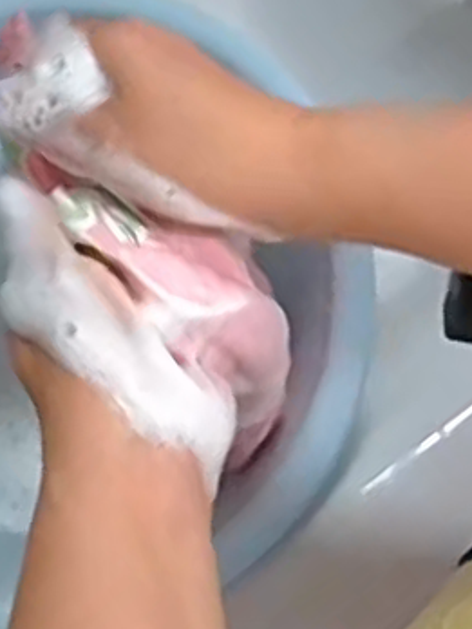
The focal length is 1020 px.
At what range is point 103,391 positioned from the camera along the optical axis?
0.311 metres

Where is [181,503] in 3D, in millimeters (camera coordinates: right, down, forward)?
(-17, 55, 314)

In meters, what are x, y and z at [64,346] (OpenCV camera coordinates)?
(-0.053, 0.009, 0.313)

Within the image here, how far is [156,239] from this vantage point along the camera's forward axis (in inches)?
13.63

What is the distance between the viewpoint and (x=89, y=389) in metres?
0.312

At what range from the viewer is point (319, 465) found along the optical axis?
472mm

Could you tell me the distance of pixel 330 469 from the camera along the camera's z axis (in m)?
0.474

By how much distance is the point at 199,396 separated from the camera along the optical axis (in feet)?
1.081

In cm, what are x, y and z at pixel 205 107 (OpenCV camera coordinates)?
(-1.0, -6.8, 33.2)

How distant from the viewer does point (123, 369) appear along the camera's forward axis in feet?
1.033

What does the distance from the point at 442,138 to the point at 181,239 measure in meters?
0.098

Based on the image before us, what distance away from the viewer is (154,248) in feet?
1.126

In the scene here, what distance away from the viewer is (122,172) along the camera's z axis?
1.095ft
